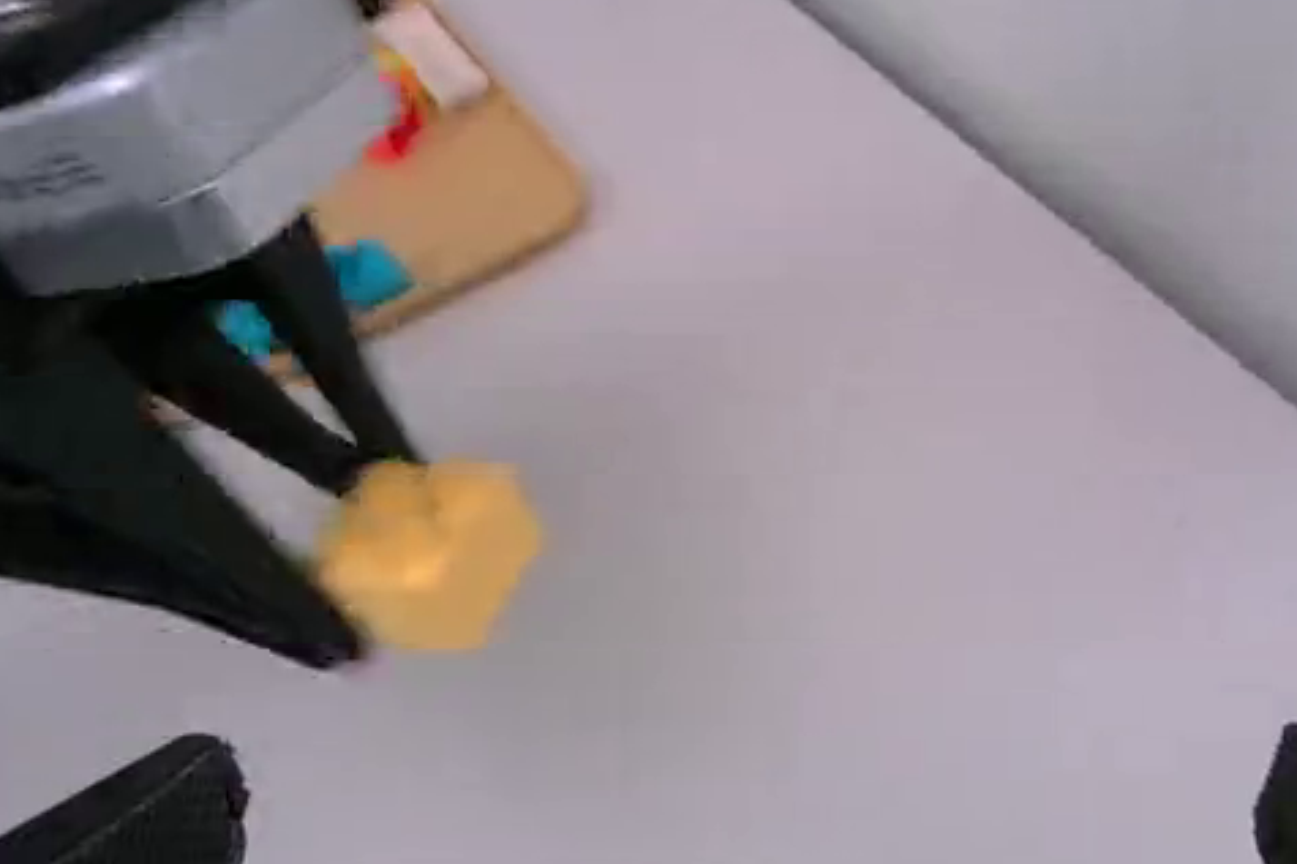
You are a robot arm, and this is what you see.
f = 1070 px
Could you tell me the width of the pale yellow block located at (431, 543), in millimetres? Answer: approximately 36 mm
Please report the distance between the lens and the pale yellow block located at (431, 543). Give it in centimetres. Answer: approximately 20 cm
